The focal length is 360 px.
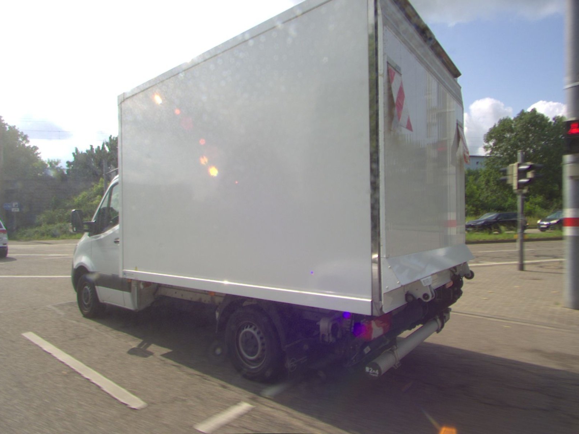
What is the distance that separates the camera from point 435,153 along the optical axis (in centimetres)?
404

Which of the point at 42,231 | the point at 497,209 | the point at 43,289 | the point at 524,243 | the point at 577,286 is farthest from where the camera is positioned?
the point at 497,209

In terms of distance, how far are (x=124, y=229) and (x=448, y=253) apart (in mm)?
3927

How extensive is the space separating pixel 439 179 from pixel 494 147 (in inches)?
1650

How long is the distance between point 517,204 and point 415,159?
54818mm

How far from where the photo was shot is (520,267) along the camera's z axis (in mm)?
12667

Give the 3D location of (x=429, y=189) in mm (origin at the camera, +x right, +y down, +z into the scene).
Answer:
(1463, -277, 3822)

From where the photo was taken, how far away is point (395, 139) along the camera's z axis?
3.08 metres

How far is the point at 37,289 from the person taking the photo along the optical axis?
835cm

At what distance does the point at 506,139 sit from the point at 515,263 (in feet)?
98.7

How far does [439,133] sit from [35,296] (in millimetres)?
8525

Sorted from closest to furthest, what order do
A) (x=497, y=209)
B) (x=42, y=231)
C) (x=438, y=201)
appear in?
(x=438, y=201) < (x=42, y=231) < (x=497, y=209)

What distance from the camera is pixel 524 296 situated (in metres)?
7.97

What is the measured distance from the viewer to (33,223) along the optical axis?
35580 mm

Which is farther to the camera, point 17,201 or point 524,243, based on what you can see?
point 17,201

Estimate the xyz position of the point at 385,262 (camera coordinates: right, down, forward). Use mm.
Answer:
(763, 352, 2881)

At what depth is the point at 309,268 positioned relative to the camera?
2.66 m

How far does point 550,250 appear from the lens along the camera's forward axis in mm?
17771

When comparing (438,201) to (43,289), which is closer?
(438,201)

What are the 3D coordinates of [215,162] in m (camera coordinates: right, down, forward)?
(-0.69, -0.48, 3.29)

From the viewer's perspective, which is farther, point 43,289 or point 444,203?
point 43,289

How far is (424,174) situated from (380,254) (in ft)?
4.24

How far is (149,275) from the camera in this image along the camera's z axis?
155 inches
